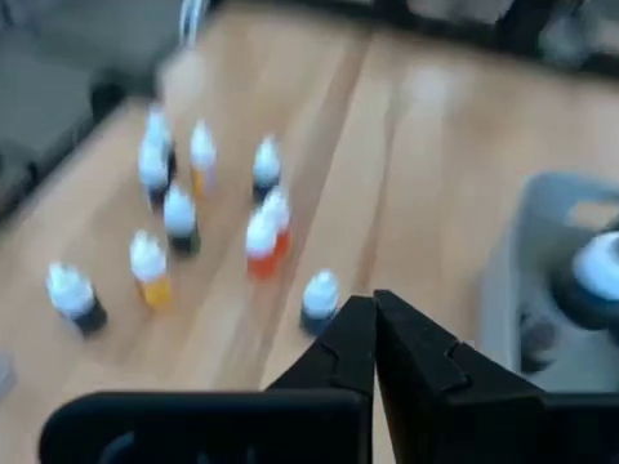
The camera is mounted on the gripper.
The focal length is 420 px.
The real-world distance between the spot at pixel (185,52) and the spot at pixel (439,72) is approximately twenty-seven centimetres.
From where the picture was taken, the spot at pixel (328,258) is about twenty-seven centimetres away.
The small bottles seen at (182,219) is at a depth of twenty-four centimetres.
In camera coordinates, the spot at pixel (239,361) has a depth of twenty-two centimetres.
